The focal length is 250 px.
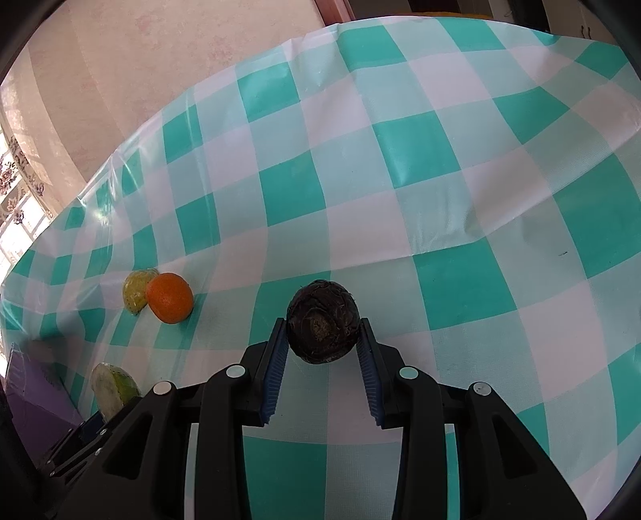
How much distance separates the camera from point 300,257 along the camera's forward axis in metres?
0.189

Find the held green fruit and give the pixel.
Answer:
(114, 386)

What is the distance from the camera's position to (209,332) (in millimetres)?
171

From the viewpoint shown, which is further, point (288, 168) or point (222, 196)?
point (222, 196)

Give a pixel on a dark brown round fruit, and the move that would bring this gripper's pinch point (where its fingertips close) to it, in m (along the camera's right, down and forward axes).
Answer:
(323, 327), offset (-0.001, -0.009, -0.021)

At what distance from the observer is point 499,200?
0.131m

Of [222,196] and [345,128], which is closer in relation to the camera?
[345,128]

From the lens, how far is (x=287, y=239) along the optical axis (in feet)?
0.664

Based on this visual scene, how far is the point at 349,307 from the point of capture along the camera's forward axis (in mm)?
110

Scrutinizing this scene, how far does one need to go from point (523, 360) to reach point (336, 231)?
155 mm

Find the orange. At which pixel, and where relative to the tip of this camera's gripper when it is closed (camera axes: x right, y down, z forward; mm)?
(169, 297), offset (-122, -11, 39)

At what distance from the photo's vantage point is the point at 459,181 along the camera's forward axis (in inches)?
6.13

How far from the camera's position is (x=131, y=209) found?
10.44 inches

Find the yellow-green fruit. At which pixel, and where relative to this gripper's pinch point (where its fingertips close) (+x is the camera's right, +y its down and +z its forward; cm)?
(134, 294), offset (-21.1, -0.4, 8.8)

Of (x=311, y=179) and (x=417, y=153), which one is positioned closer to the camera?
(x=417, y=153)

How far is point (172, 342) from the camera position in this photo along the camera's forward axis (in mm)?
177

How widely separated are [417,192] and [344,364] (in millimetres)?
132

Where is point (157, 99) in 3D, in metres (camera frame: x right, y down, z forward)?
(-0.506, -0.512, 0.498)

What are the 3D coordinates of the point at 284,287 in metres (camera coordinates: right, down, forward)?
(-0.027, 0.016, 0.176)

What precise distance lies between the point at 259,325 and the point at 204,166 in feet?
0.590

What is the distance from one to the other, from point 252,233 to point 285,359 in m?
0.146
